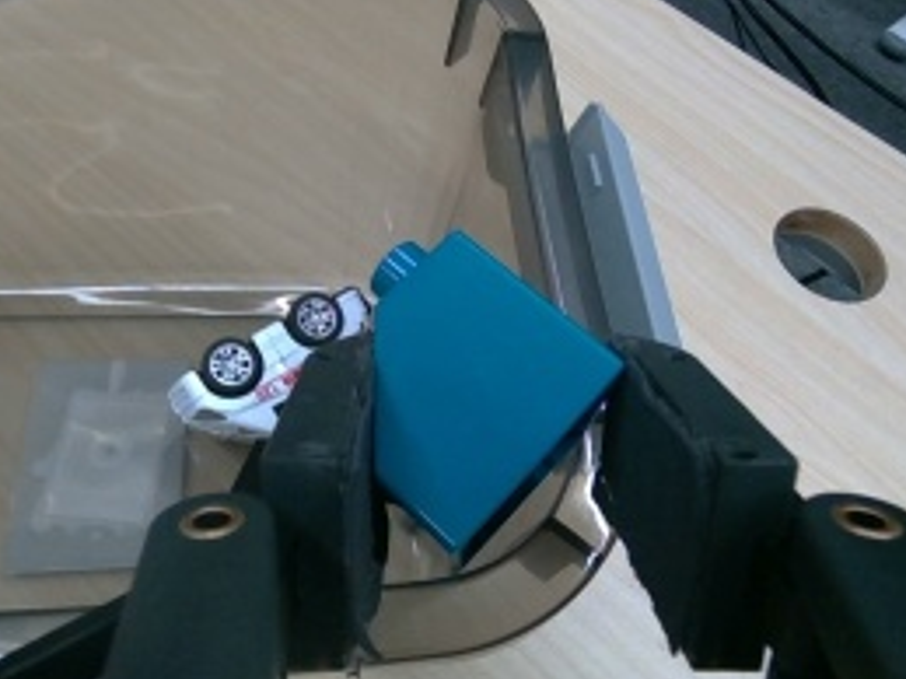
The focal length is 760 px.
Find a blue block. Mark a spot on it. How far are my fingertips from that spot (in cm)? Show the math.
Where the fingertips would meet: pixel (488, 390), depth: about 11.2 cm
Blue block: pixel (494, 372), depth: about 9.3 cm
Forward = object depth - fingertip depth = 9.3 - 11.2 = -1.9 cm
Right of the fingertips: about -0.1 cm
Down from the fingertips: about -0.3 cm
Distance = sqrt(forward^2 + right^2 + down^2) = sqrt((-1.9)^2 + (-0.1)^2 + (-0.3)^2) = 1.9 cm
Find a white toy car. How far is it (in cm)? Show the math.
Pixel: (225, 397)
Edge pixels: (202, 430), (325, 296)
Size in pixels = sqrt((325 - 202)^2 + (430 - 296)^2) = 182 px
Actual size: about 5.3 cm
Depth = focal length * actual size / size in pixels = 760 * 5.3 / 182 = 22.1 cm
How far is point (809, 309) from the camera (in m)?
0.31
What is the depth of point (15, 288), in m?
0.27
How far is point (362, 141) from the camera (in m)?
0.23
